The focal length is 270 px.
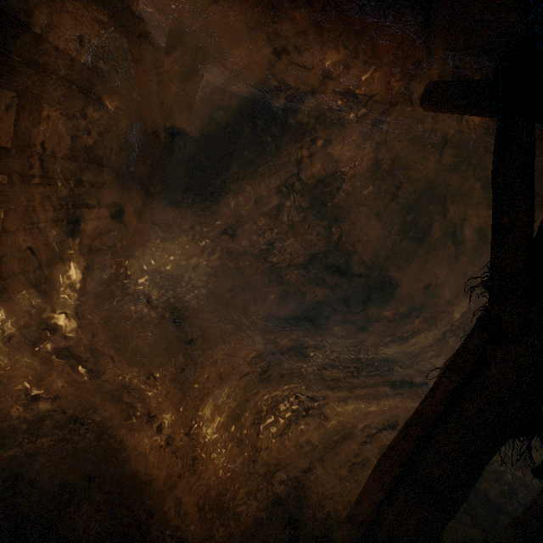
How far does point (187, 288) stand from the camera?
6.67 meters

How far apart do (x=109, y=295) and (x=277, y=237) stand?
371 cm

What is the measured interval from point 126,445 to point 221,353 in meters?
2.01

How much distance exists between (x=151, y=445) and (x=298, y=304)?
190 inches

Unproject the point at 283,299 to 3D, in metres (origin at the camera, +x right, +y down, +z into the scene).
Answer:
(0.32, 0.74, 7.08)

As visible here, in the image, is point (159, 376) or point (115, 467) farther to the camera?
point (159, 376)

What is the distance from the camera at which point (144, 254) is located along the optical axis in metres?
6.75

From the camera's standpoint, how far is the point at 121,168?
14.3 ft

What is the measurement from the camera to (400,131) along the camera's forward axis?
14.4 feet

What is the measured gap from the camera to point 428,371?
7.11 m

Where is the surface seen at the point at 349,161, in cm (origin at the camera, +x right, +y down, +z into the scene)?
(169, -239, 592)

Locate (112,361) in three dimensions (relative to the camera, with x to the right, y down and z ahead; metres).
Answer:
(-2.14, 1.21, 3.65)

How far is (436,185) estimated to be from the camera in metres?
5.49

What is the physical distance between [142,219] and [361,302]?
5.49 metres

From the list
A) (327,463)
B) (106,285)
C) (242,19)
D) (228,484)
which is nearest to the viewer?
(228,484)

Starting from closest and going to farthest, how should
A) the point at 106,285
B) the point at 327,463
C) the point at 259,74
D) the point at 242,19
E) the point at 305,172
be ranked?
the point at 242,19
the point at 327,463
the point at 259,74
the point at 106,285
the point at 305,172

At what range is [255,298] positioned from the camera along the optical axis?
6734 millimetres

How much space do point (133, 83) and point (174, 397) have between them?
494 cm

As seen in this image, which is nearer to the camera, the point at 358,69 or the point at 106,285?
the point at 358,69

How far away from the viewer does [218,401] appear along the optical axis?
12.0 ft

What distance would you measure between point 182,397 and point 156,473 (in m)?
0.84

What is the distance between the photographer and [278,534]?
261cm

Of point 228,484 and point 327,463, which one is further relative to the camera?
point 327,463
